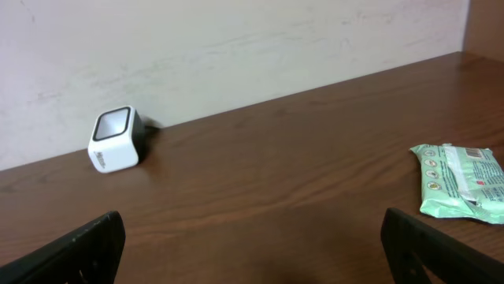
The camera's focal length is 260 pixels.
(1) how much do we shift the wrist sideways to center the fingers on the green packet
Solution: Right by 22.8 cm.
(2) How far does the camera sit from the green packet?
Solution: 27.2 cm.
